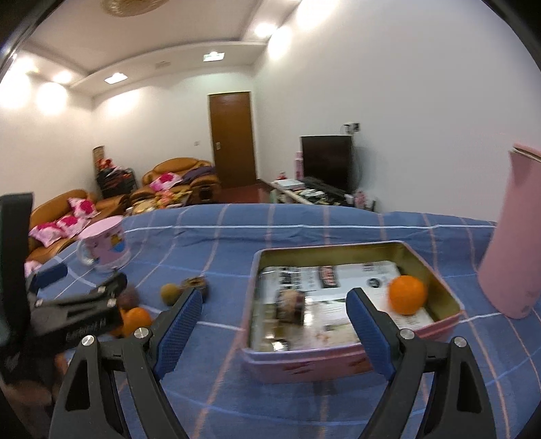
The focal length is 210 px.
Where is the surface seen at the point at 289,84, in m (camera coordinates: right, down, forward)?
(0.247, -1.789, 2.352)

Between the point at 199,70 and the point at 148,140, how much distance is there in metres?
1.805

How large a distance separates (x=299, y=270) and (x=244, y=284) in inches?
2.94

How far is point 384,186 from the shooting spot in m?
1.294

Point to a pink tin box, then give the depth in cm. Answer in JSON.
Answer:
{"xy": [437, 283], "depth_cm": 15.9}

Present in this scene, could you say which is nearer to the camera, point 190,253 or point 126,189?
point 190,253

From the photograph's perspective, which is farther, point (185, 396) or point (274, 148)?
point (274, 148)

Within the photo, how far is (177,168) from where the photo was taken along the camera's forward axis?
3.523 m

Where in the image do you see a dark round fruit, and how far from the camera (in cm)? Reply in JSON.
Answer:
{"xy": [129, 297], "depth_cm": 20.1}

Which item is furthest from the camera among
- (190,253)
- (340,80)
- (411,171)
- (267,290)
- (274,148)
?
(274,148)

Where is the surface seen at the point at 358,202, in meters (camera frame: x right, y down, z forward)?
(0.604, -0.119, 1.346)

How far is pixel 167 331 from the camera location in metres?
0.068

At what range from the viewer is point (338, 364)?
12.0 centimetres

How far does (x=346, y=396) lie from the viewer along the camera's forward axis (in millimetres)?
112

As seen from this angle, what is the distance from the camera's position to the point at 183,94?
3.464 m

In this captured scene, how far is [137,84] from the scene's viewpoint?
3.027 meters

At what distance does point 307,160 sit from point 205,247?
185.3 cm

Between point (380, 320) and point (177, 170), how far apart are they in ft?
13.051

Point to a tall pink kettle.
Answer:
[516, 233]

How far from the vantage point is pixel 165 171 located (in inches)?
135.73
